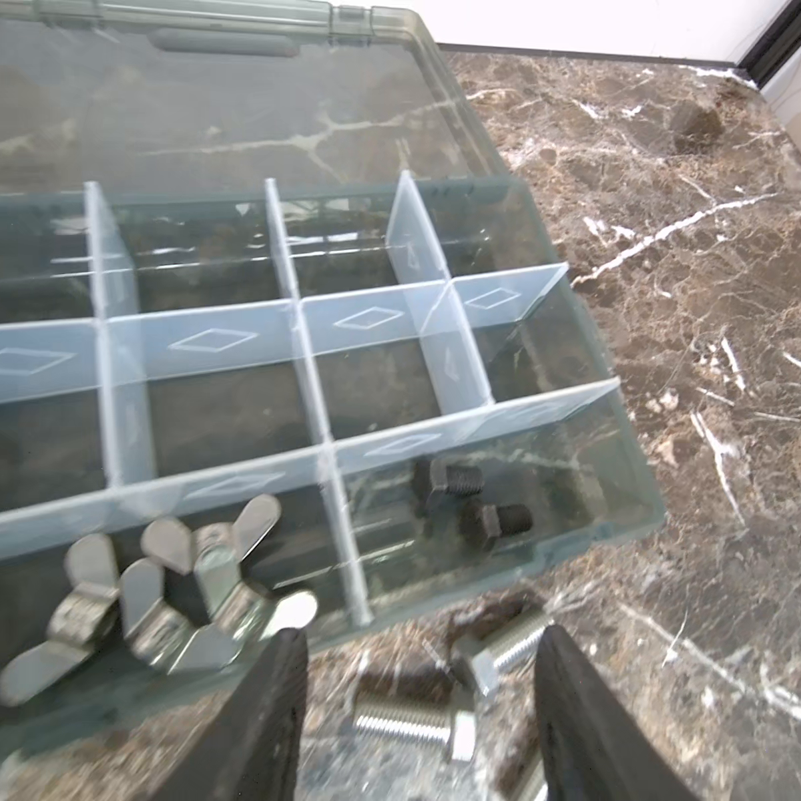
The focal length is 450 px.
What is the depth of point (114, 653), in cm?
17.9
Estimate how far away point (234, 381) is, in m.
0.229
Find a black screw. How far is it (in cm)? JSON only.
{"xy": [488, 521], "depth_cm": 21.2}
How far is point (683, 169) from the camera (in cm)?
39.8
